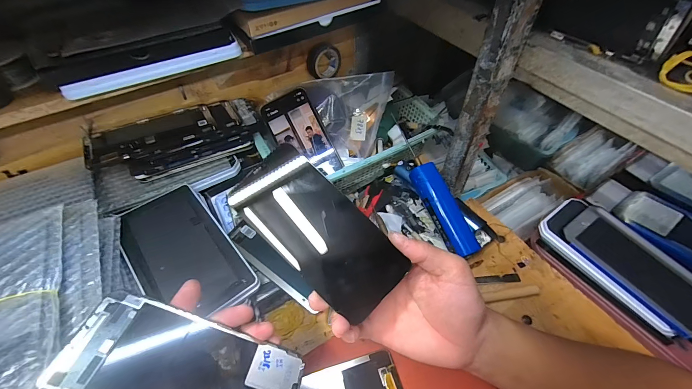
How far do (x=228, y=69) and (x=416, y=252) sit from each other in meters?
0.366

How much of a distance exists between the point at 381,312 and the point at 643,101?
11.16 inches

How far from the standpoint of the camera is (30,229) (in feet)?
0.908

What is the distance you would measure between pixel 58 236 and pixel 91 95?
0.468ft

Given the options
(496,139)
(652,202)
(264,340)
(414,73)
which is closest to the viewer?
(264,340)

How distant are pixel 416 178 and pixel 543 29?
0.210 metres

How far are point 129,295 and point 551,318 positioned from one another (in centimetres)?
42.9

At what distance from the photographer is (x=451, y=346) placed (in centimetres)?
25.7

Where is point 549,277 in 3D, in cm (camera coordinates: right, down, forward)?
(25.9, 10.6, 38.7)

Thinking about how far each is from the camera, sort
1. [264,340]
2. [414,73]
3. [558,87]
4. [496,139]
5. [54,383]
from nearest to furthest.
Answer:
[54,383] < [264,340] < [558,87] < [496,139] < [414,73]

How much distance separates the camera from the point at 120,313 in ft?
0.715

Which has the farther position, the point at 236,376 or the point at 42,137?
the point at 42,137

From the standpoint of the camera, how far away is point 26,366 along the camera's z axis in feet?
0.690

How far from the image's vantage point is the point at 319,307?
0.247 metres

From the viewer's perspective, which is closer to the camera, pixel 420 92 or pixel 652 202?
pixel 652 202

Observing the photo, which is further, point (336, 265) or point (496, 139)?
point (496, 139)

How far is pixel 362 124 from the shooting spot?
1.536ft

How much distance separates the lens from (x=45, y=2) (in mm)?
314

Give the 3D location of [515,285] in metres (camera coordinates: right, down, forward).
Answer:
(0.214, 0.115, 0.384)

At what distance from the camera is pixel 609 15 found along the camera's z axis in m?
0.258

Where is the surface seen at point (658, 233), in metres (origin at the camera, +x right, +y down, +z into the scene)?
(0.420, 0.052, 0.408)

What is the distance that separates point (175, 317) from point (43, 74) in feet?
0.864

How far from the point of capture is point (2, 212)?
1.104 feet
